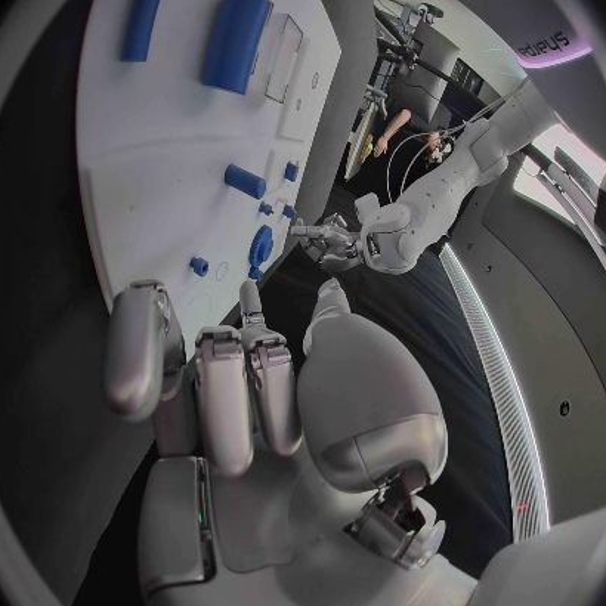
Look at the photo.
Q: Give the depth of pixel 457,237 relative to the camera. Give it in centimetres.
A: 249.6
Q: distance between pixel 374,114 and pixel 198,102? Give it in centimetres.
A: 192.7
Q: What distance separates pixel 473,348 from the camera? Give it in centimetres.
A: 134.0
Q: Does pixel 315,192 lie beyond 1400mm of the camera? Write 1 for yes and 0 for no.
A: 0
